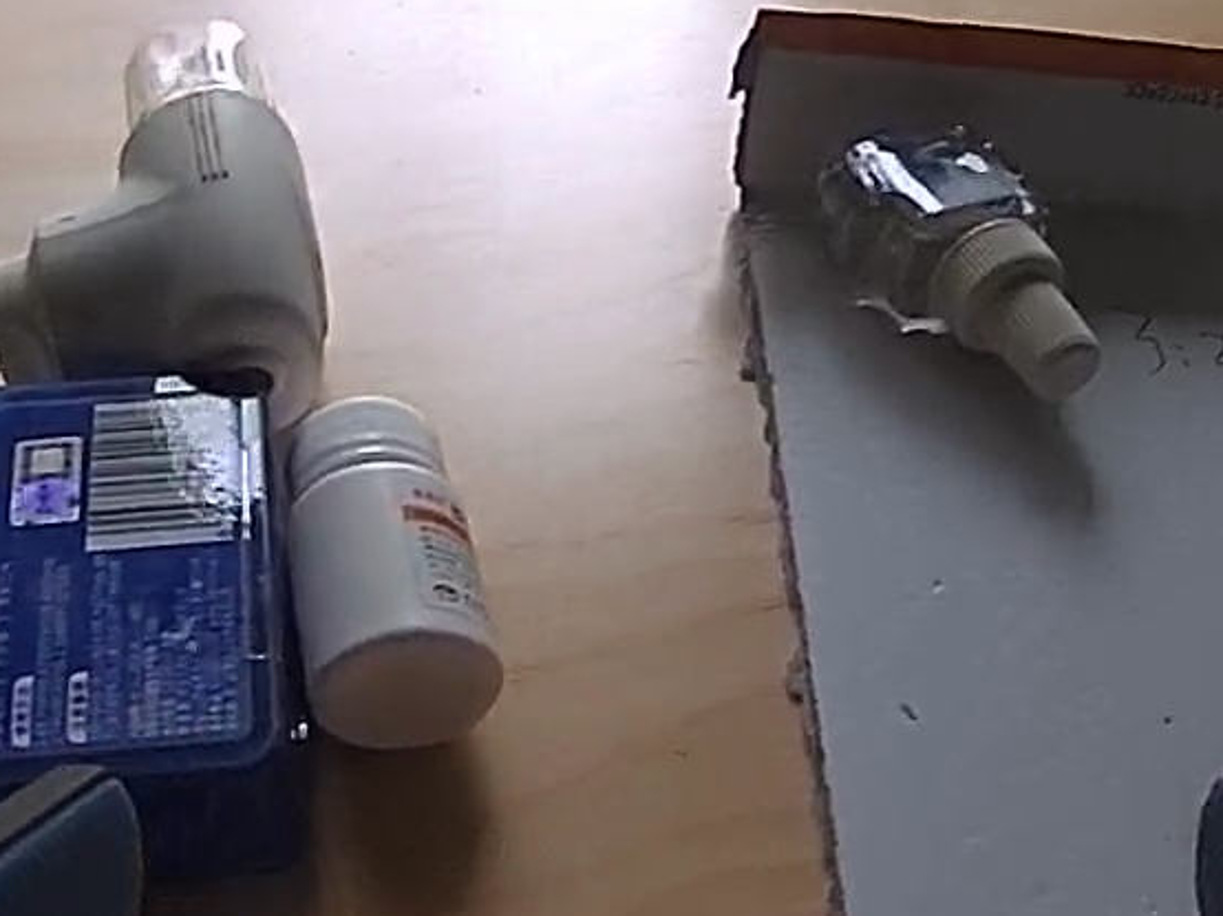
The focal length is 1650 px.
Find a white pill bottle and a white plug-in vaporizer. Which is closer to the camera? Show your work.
White pill bottle: pixel (396, 568), depth ≈ 25.5 cm
White plug-in vaporizer: pixel (186, 248), depth ≈ 28.3 cm
Depths: 25.5 < 28.3
Closer: white pill bottle
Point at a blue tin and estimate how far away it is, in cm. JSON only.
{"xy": [113, 590], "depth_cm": 24.4}
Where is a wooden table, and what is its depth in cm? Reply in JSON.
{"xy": [550, 93], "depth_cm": 40.7}
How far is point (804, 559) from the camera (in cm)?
30.3
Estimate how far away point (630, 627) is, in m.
0.290
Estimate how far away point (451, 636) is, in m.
0.250
